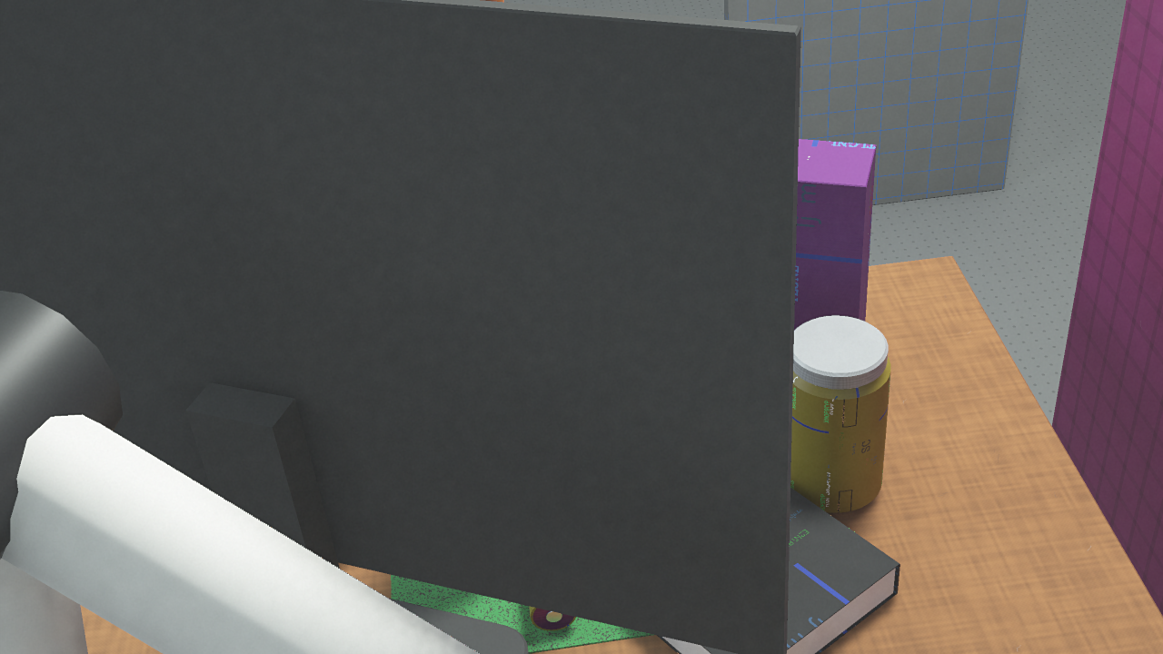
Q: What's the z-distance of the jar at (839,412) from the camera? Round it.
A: Depth: 98 centimetres.
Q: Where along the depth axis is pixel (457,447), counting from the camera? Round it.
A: I'd estimate 74 centimetres.
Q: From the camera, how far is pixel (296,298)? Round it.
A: Roughly 71 centimetres.
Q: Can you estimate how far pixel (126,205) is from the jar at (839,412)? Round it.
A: Approximately 51 centimetres.
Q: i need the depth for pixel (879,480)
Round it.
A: I'd say 104 centimetres.
